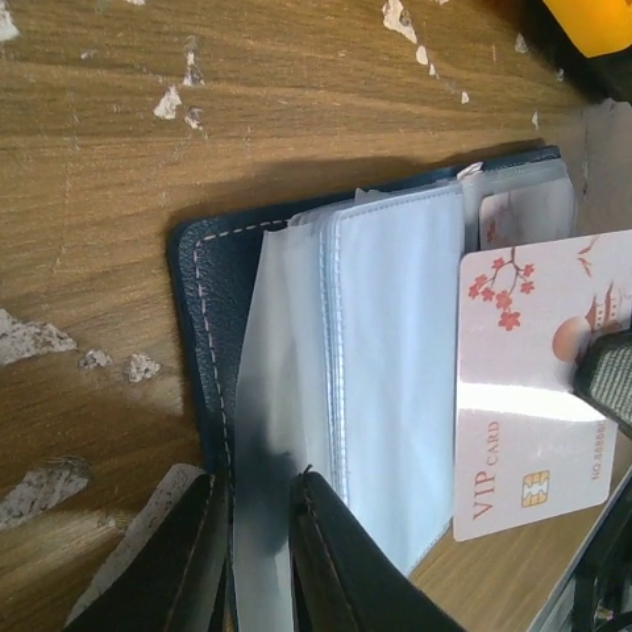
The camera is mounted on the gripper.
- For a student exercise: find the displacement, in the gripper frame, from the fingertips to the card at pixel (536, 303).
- 7.3 centimetres right, 1.8 centimetres up and 5.2 centimetres forward
